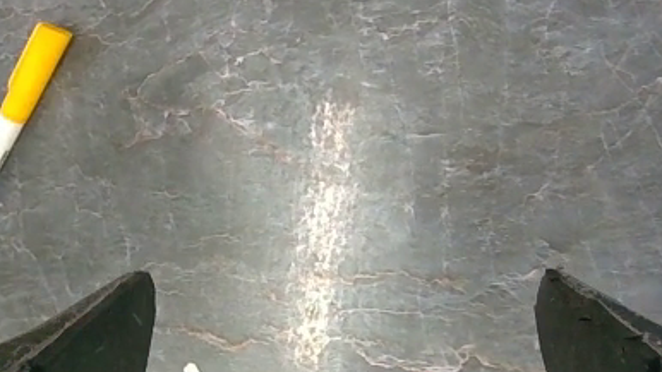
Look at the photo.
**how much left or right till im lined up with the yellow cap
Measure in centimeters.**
My estimate is 12.0 centimetres left.

